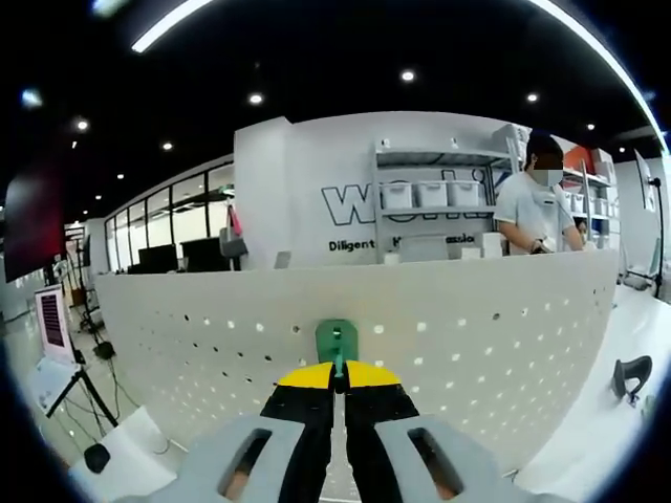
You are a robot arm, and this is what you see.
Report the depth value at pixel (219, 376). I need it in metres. 0.156
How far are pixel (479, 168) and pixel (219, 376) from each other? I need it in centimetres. 303.4
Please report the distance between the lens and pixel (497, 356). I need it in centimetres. 11.6
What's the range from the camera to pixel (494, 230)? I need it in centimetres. 223.2
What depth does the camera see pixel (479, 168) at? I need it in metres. 2.200
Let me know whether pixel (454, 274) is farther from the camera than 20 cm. no
